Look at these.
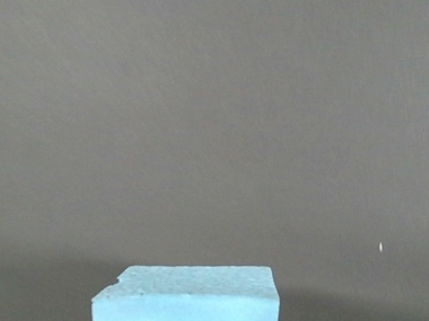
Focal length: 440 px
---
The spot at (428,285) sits 274 millimeters from the camera.
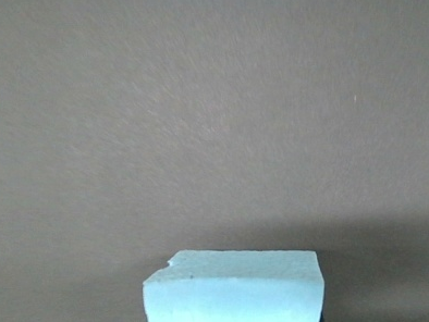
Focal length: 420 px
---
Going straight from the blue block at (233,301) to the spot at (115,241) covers 95 millimeters.
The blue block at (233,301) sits 131 millimeters from the camera.
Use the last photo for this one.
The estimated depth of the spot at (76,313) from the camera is 211 millimeters.
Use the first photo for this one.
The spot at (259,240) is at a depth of 285 millimeters.
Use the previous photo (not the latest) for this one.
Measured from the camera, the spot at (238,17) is 289 millimeters away.
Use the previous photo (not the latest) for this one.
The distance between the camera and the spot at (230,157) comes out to 288 millimeters.
